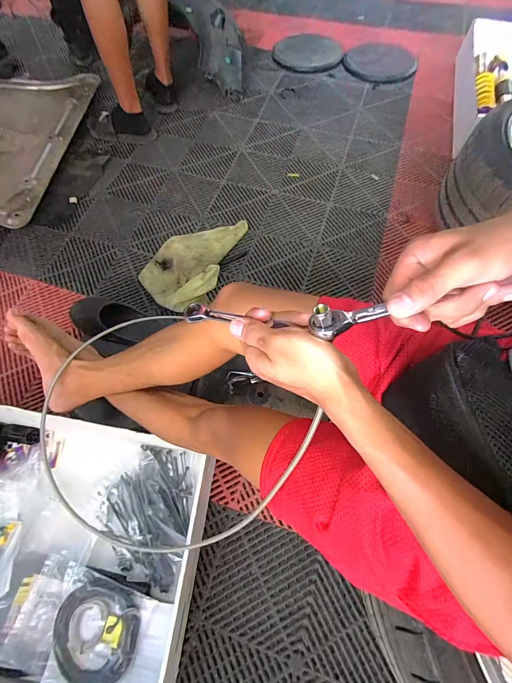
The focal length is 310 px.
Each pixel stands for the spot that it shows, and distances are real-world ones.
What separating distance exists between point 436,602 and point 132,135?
161.5 centimetres

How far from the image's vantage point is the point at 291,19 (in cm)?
166.3

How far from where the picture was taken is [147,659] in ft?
1.748

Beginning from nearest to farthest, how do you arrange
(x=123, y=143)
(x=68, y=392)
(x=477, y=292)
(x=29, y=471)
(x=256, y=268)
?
(x=477, y=292)
(x=68, y=392)
(x=29, y=471)
(x=256, y=268)
(x=123, y=143)

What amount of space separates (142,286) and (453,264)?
0.875 metres

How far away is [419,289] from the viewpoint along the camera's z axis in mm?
223

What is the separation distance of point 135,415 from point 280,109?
144.3cm

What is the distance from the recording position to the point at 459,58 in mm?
1413

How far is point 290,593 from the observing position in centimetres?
60.7

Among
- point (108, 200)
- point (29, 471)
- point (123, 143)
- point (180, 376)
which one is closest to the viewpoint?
point (180, 376)

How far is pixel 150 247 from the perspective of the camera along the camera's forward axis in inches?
39.91

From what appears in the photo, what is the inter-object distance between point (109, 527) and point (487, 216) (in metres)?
1.133

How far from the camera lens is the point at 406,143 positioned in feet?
4.208

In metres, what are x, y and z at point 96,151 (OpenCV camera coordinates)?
(-0.616, -0.733, 1.208)

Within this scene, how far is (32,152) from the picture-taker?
3.781ft

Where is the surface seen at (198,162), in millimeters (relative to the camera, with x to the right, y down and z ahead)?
(-223, -693, 1215)

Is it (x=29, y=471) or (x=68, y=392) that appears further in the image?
(x=29, y=471)

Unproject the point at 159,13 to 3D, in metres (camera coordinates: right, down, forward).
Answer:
(-0.376, -1.271, 1.224)

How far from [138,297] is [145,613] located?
732mm

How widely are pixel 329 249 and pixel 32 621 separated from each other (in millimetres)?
1129

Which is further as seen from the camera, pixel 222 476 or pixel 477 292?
pixel 222 476

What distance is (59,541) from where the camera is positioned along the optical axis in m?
0.615

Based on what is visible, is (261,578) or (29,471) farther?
(29,471)
